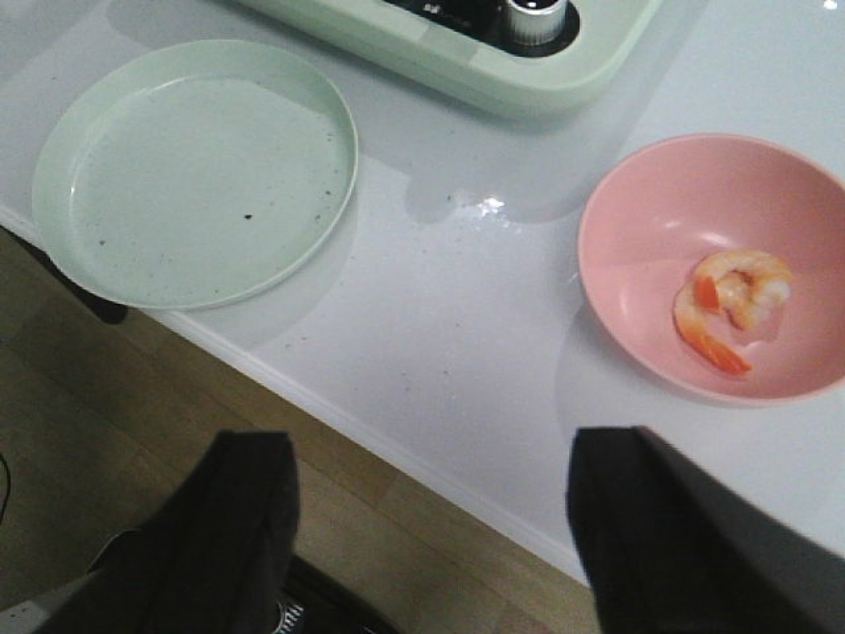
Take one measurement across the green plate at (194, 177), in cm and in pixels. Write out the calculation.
Actual size ≈ 18.4 cm
Edge pixels: (37, 228), (353, 123)
Size in the image = √((353 - 37)² + (228 - 123)²) = 333 px
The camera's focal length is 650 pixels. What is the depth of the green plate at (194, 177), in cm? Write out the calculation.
Depth = focal length × actual size / size in the image = 650 × 18.4 / 333 = 35.9 cm
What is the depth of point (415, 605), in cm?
100.2
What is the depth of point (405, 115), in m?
0.41
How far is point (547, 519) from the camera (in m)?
0.30
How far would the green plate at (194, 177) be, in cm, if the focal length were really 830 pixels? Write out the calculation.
Depth = focal length × actual size / size in the image = 830 × 18.4 / 333 = 45.9 cm
